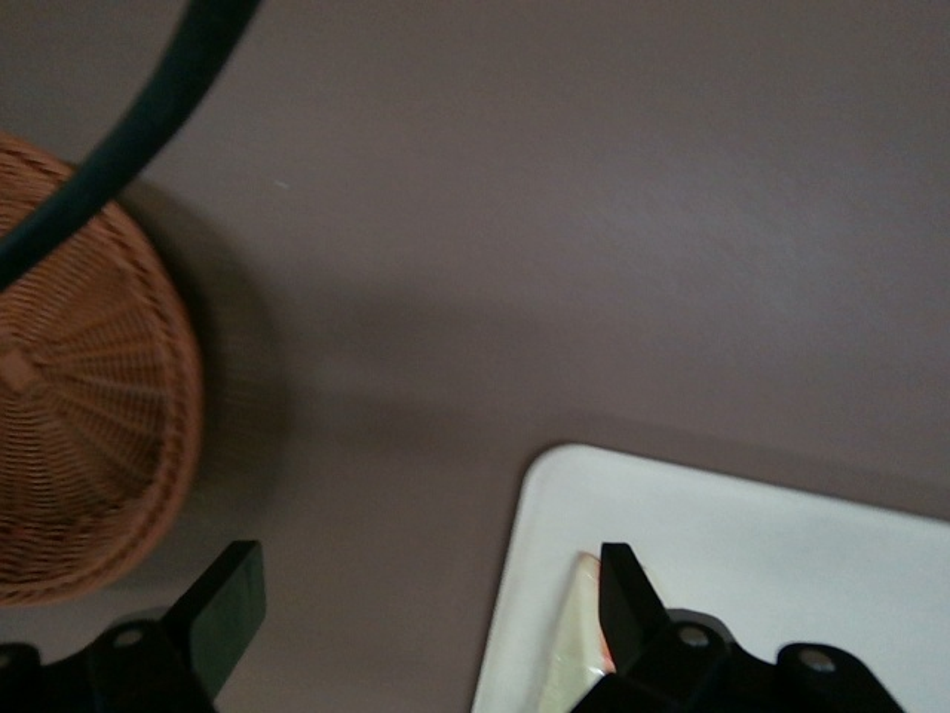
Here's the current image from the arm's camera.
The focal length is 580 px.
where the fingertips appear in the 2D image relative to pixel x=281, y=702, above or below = above
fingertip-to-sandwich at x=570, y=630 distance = 0.27m
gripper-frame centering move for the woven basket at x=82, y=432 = 0.25m to the left / 0.03m down
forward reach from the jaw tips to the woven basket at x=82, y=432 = 0.22m
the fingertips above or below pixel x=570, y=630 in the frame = above
